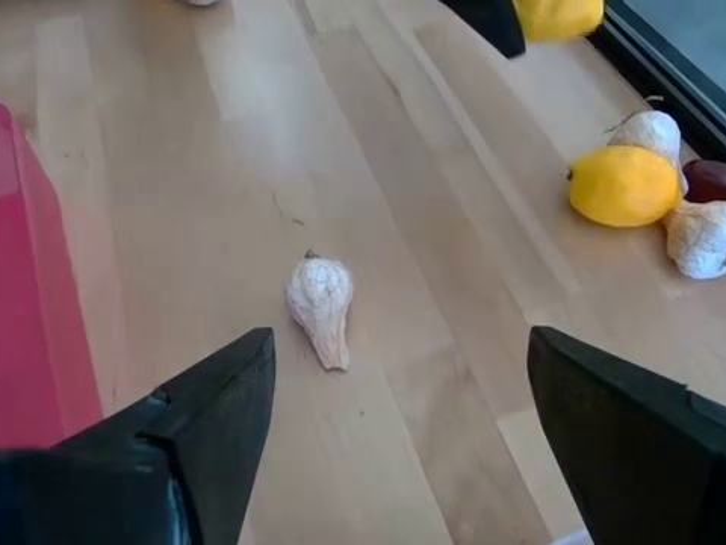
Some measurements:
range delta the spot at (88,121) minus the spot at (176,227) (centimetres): 5.1
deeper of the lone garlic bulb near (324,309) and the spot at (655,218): spot at (655,218)
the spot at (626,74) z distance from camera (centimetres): 42.0
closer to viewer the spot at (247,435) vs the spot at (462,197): spot at (247,435)
